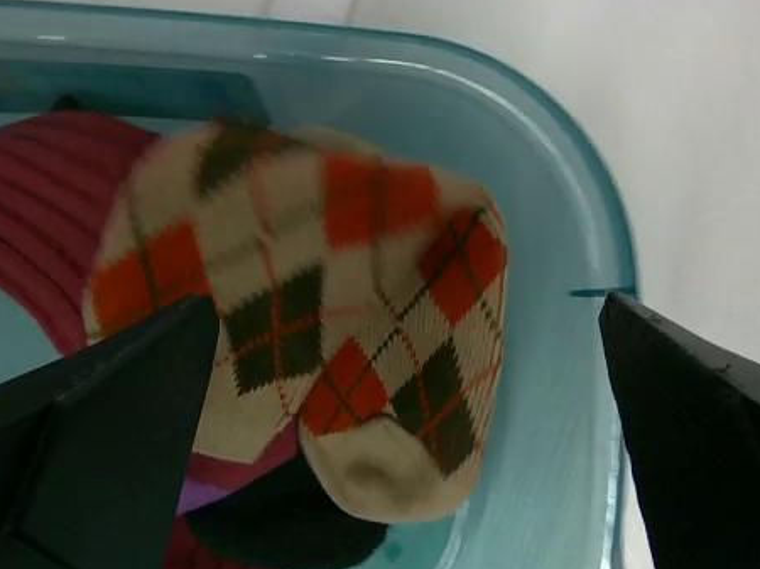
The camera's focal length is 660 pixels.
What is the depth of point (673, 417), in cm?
10.8
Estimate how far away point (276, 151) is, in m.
0.198
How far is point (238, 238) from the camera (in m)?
0.190
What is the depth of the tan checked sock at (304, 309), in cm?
20.9
